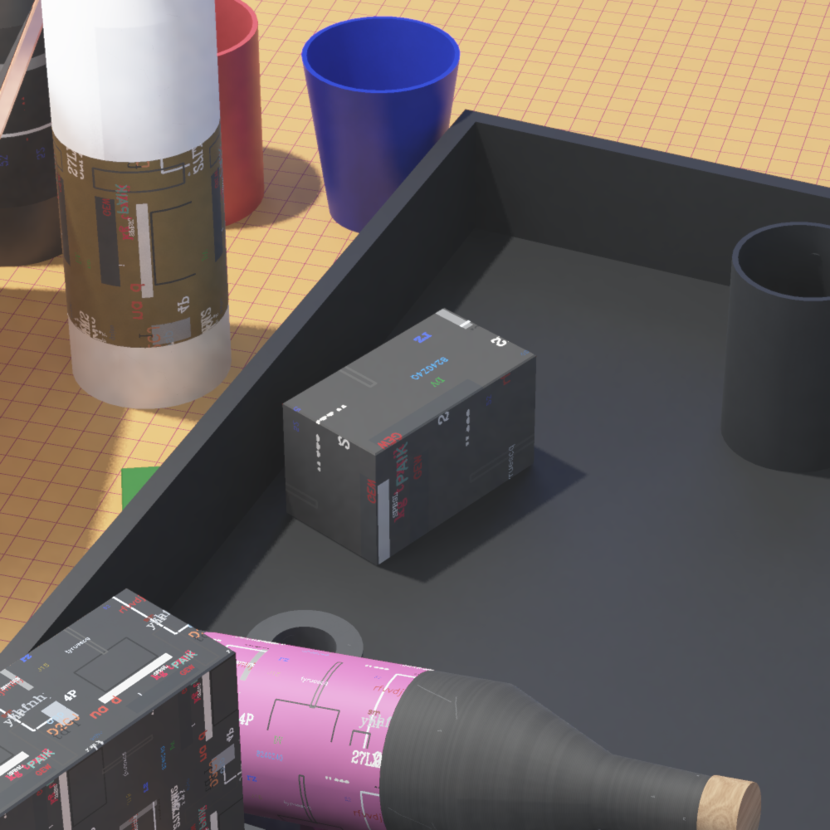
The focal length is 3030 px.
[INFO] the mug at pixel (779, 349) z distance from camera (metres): 1.55
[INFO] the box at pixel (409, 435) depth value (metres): 1.50
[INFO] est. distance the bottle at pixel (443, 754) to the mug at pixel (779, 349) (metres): 0.37
